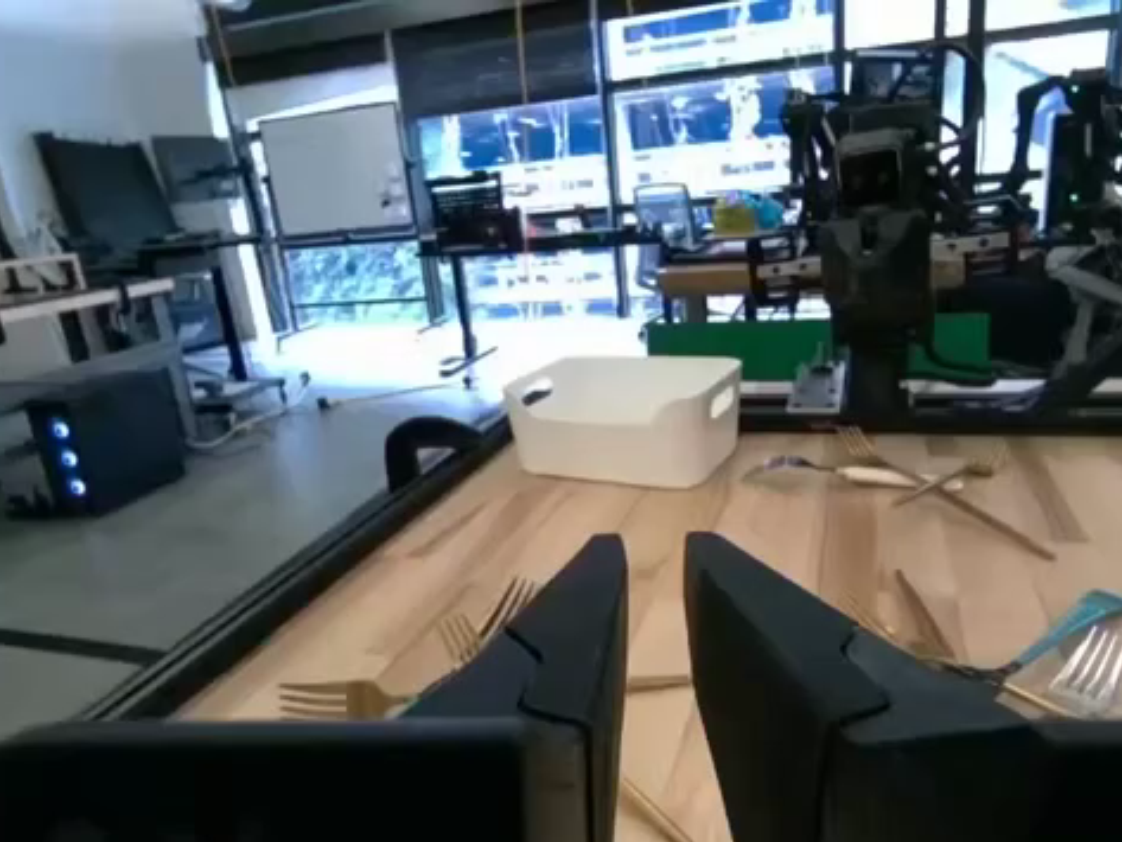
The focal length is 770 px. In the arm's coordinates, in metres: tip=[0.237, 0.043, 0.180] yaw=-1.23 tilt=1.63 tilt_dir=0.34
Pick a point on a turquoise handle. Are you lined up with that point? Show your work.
Turquoise handle: pixel (1099, 606)
Spot straight below the gripper: below the picture
Gap right in the picture ≈ 0.265 m
Gap up in the picture ≈ 0.284 m
Picture right, in the arm's axes = (cos(yaw), sin(yaw)) = (cos(-1.23), sin(-1.23)) = (0.334, -0.942)
Picture up, in the arm's axes = (-sin(yaw), cos(yaw)) = (0.942, 0.334)
Move = gap right × picture right + gap up × picture up = 0.265 × (0.334, -0.942) + 0.284 × (0.942, 0.334) = (0.356, -0.155) m
New position = tip + move = (0.237, 0.043) + (0.356, -0.155) = (0.593, -0.112) m
Length of the move = √(0.356² + (-0.155)²) = 0.388 m
Lined up (within 0.02 m)? 0.388 ≥ 0.02, so no
